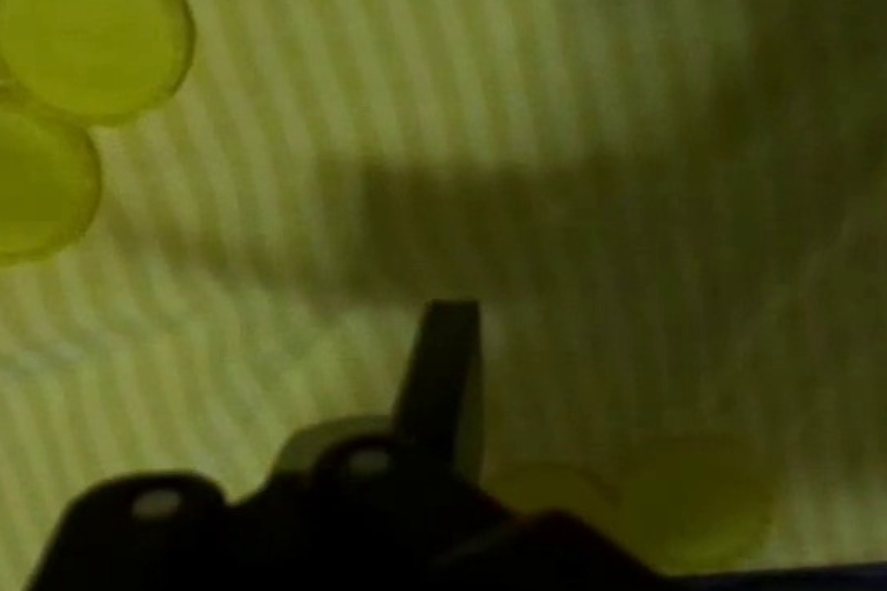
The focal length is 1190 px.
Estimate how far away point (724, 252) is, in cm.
22.4
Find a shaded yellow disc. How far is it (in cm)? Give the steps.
Position in the image: (697, 486)
Opposite edges: (621, 504), (774, 504)
Apparent size = 774 - 621 = 153 px
True size ~ 3.2 cm
Distance = focal length * true size / apparent size = 1190 * 3.2 / 153 = 24.9 cm
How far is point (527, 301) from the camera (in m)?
0.23
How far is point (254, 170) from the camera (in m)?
0.22
